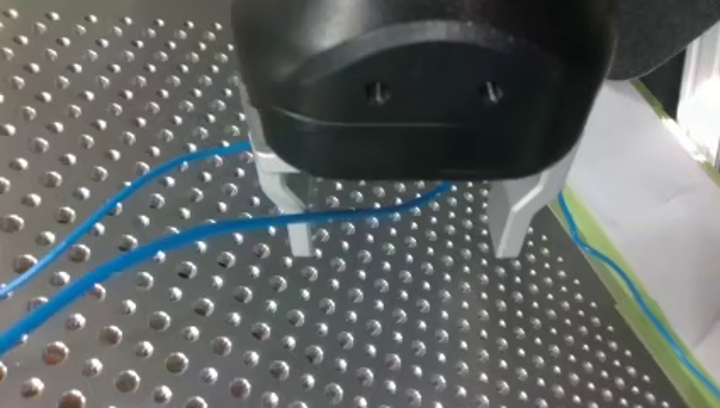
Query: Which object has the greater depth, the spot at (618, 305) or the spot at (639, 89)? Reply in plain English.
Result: The spot at (639, 89) is deeper.
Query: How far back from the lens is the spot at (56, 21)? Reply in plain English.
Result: Its depth is about 28.8 centimetres.
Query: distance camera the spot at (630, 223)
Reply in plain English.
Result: The spot at (630, 223) sits about 49.6 centimetres away.
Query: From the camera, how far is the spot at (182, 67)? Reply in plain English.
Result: Depth: 31.8 centimetres.
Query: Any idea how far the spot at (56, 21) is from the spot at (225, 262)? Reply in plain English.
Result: About 16.9 centimetres.
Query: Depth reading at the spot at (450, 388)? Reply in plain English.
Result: I'd estimate 27.9 centimetres.
